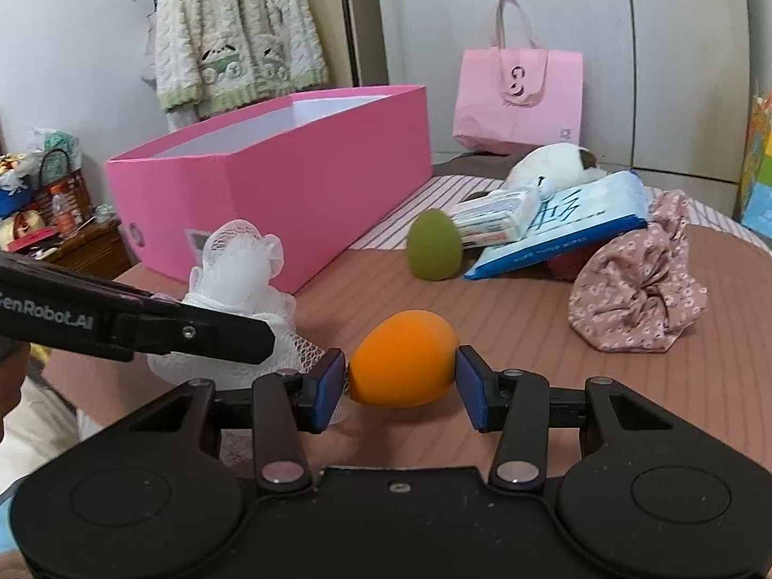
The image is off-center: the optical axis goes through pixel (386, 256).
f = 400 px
Prompt: Hey, could you tell me where the white plush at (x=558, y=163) sits relative to the gripper camera? Give me x, y, z in centimeters, with the axes defined as x right, y down, z forward.
Response: (12.5, -8.1, 28.8)

